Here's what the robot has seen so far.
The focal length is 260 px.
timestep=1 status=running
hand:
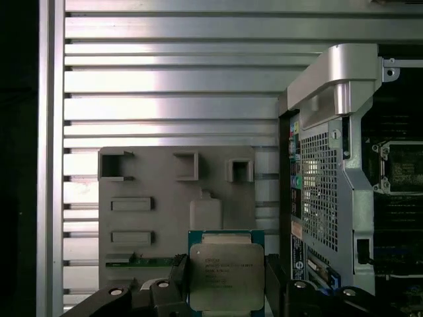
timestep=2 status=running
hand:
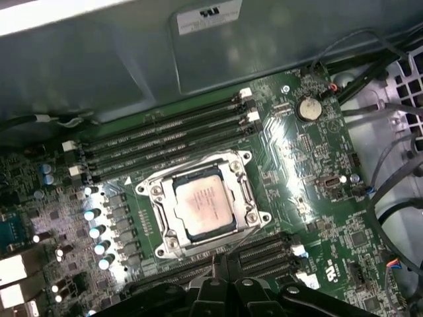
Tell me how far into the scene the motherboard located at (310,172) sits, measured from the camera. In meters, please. 0.233 m.
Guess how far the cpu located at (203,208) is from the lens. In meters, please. 0.218 m.
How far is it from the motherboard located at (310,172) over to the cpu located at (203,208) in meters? 0.102 m.
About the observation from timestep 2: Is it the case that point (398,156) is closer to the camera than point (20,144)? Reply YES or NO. NO.
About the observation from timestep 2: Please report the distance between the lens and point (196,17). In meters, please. 0.117 m.
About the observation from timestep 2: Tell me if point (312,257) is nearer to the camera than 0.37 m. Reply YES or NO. YES.
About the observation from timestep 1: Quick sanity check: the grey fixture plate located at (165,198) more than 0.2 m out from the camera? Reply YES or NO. YES.
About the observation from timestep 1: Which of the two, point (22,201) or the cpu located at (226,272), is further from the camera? Point (22,201).
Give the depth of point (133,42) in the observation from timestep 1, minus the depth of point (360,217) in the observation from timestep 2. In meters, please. 0.144 m.
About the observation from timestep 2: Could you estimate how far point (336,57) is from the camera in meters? 0.246 m.
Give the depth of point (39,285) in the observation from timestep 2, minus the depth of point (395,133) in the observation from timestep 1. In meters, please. -0.153 m.
